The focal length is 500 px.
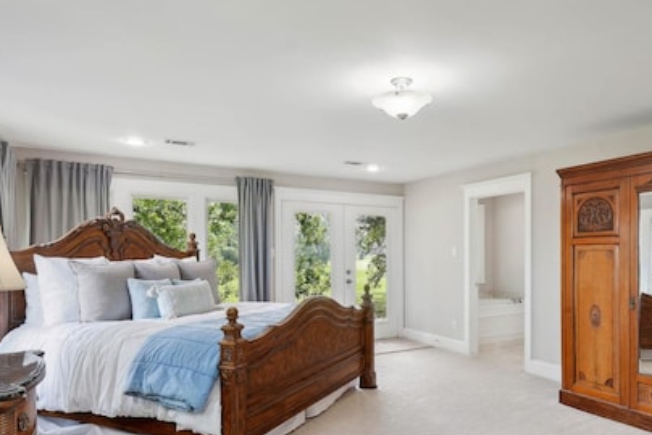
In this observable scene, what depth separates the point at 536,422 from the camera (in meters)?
3.52

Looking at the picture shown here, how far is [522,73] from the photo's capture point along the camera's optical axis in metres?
2.98

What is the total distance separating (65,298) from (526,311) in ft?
14.2

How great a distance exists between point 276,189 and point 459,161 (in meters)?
2.42

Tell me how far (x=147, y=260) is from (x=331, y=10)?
11.4 feet

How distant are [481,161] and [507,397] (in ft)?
9.14

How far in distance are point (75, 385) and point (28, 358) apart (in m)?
1.01

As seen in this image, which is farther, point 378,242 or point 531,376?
point 378,242

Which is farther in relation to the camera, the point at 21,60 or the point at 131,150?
the point at 131,150

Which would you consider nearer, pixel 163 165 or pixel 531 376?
pixel 531 376

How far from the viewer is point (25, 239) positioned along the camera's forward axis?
550cm

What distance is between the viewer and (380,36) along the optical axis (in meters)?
2.59

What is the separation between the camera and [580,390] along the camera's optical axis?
151 inches

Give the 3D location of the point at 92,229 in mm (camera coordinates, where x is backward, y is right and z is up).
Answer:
(-4919, -2124, -137)

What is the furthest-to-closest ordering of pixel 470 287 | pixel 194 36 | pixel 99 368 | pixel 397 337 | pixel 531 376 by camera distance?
pixel 397 337
pixel 470 287
pixel 531 376
pixel 99 368
pixel 194 36

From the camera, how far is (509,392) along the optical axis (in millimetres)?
4349

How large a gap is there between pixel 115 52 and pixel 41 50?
397 millimetres

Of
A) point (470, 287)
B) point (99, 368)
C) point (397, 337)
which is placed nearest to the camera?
point (99, 368)

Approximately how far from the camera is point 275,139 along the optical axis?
16.2 feet

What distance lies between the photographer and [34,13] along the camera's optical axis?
2581 mm

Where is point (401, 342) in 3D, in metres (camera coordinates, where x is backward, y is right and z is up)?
(-6.98, 1.10, -1.82)

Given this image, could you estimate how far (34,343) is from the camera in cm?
366

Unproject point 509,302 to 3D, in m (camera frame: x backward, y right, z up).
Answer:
(-7.31, 2.85, -1.32)
